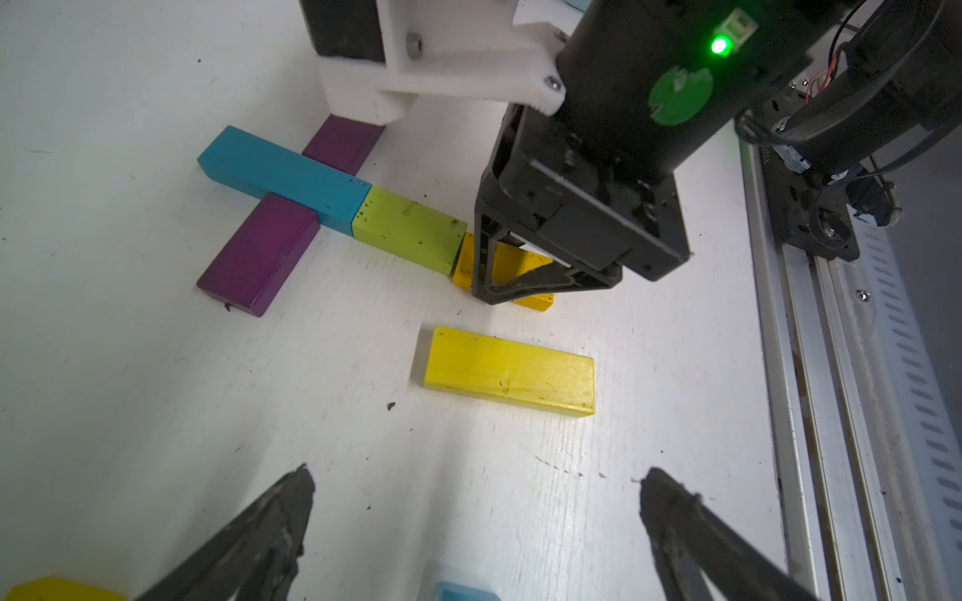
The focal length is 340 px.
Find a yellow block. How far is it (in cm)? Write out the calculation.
Position in the image: (510, 371)
Endpoints: (415, 353), (595, 388)
Size in pixels = √((595 − 415)² + (388 − 353)²) = 183 px
Actual size ≈ 9.8 cm
Depth = focal length × actual size ÷ size in pixels = 340 × 9.8 ÷ 183 = 18.2 cm
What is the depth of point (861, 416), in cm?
22.2
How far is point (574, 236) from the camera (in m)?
0.121
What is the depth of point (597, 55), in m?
0.100
